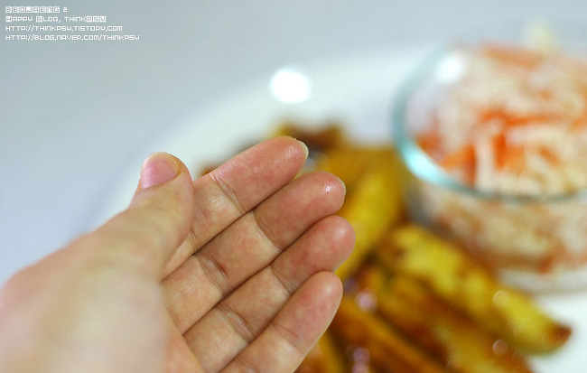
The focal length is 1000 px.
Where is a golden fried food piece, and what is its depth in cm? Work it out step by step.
Position in the image: (470, 290)
Opposite edges: (387, 236), (559, 346)
Size in pixels = √((559 - 387)² + (346 - 236)²) = 204 px
Real size ≈ 8.5 cm
Distance from the camera = focal length × real size / size in pixels = 1000 × 8.5 / 204 = 41.7 cm
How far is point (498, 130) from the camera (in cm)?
45.8
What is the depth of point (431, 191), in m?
0.463
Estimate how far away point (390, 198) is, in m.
0.467
